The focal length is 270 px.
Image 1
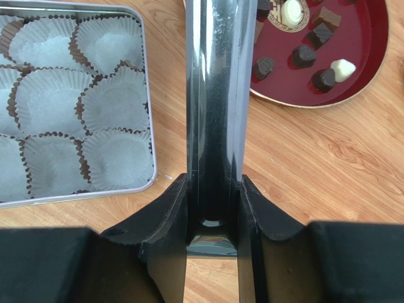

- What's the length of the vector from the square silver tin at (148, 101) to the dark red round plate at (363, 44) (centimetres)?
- 33.8 cm
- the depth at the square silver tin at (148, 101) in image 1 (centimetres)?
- 26.0 cm
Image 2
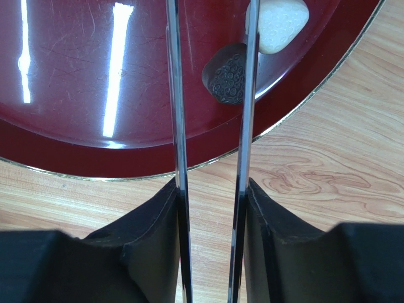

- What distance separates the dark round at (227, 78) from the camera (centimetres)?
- 14.8 cm
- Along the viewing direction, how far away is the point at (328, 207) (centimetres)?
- 21.2 cm
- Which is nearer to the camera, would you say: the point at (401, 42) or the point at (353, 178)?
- the point at (401, 42)
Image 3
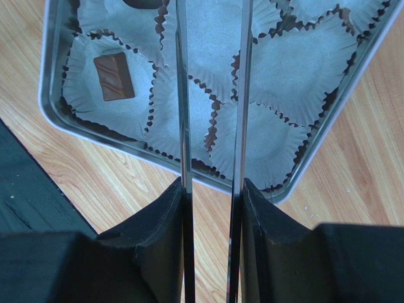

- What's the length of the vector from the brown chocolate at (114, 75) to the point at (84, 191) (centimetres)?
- 13.2 cm
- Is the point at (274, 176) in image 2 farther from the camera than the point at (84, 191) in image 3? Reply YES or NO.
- NO
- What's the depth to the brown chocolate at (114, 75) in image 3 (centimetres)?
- 20.5 cm
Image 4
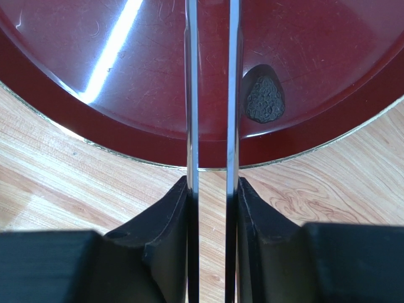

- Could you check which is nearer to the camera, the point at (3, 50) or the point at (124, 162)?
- the point at (3, 50)
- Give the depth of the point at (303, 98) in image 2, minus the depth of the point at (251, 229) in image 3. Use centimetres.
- 6.7 cm
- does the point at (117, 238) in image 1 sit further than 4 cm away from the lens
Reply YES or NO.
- YES
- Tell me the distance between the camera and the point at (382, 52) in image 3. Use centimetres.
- 19.2 cm
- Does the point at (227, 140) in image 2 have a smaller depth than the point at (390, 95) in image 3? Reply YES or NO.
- YES
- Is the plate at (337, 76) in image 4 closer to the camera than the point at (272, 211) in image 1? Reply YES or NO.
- NO
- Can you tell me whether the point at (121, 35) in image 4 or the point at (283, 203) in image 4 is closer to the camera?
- the point at (121, 35) in image 4
